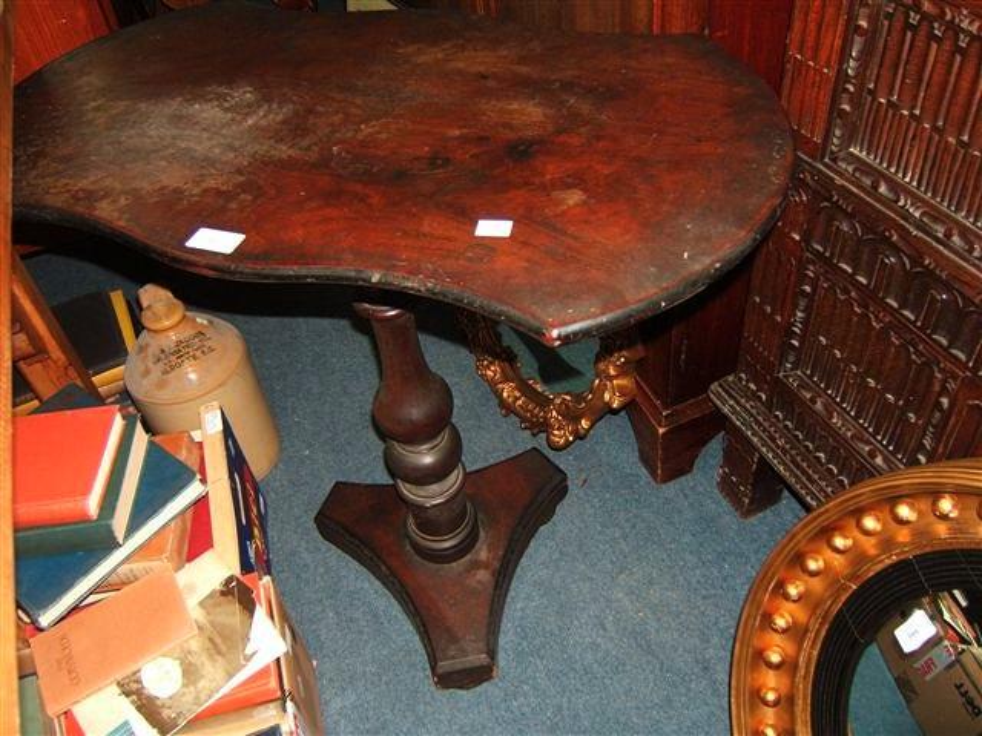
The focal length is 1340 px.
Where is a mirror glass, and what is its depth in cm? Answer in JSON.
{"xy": [553, 361], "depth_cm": 208.9}
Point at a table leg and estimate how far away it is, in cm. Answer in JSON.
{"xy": [439, 512], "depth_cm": 188.0}
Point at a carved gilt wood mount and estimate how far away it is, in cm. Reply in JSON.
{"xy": [545, 402], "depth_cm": 212.9}
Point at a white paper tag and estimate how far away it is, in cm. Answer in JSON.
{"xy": [215, 239], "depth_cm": 139.9}
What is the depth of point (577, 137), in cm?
146.3
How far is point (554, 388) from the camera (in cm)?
211.5
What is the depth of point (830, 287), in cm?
164.6
